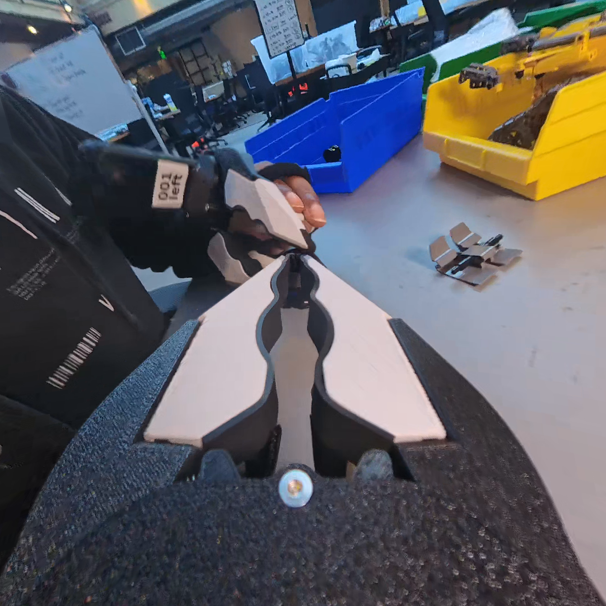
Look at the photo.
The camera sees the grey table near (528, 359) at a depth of 196 mm.
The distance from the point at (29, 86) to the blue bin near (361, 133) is 3020 mm.
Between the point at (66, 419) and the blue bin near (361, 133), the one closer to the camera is the point at (66, 419).
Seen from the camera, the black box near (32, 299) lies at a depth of 198 mm.
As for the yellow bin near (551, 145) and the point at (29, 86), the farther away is the point at (29, 86).
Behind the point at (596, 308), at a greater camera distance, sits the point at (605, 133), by 66 mm.
